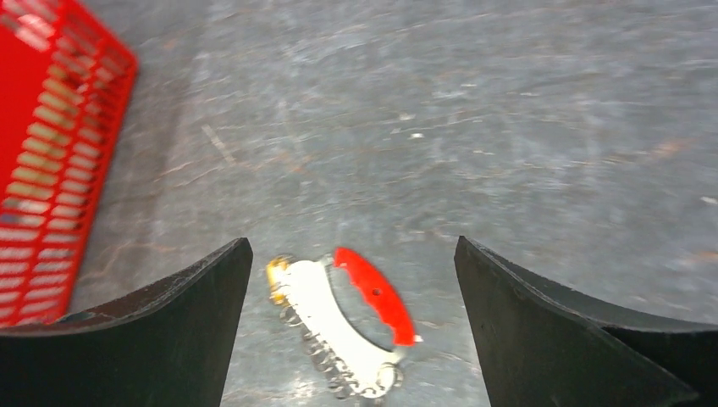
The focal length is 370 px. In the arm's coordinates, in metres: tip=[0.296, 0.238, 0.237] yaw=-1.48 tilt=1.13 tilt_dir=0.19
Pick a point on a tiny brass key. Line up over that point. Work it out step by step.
Tiny brass key: at (278, 275)
Going straight down, the gripper lands at: (401, 273)
Gap right in the picture ≈ -0.130 m
Gap up in the picture ≈ -0.001 m
Picture right, in the arm's axes = (cos(yaw), sin(yaw)) = (cos(-1.48), sin(-1.48)) = (0.091, -0.996)
Picture up, in the arm's axes = (-sin(yaw), cos(yaw)) = (0.996, 0.091)
Move = gap right * picture right + gap up * picture up = -0.130 * (0.091, -0.996) + (-0.001) * (0.996, 0.091) = (-0.013, 0.129) m
Goal = tip + move = (0.296, 0.238) + (-0.013, 0.129) = (0.283, 0.367) m
Length of the move = sqrt((-0.013)^2 + 0.129^2) = 0.130 m
Lined up before the move (within 0.02 m)? 0.130 >= 0.02, so no
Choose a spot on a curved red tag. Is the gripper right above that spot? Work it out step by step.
Curved red tag: at (378, 292)
Going straight down, the gripper lands at: (401, 273)
Gap right in the picture ≈ -0.024 m
Gap up in the picture ≈ -0.019 m
Picture right, in the arm's axes = (cos(yaw), sin(yaw)) = (cos(-1.48), sin(-1.48)) = (0.091, -0.996)
Picture up, in the arm's axes = (-sin(yaw), cos(yaw)) = (0.996, 0.091)
Move = gap right * picture right + gap up * picture up = -0.024 * (0.091, -0.996) + (-0.019) * (0.996, 0.091) = (-0.021, 0.022) m
Goal = tip + move = (0.296, 0.238) + (-0.021, 0.022) = (0.275, 0.260) m
Length of the move = sqrt((-0.021)^2 + 0.022^2) = 0.030 m
Lined up (within 0.02 m)? 0.030 >= 0.02, so no
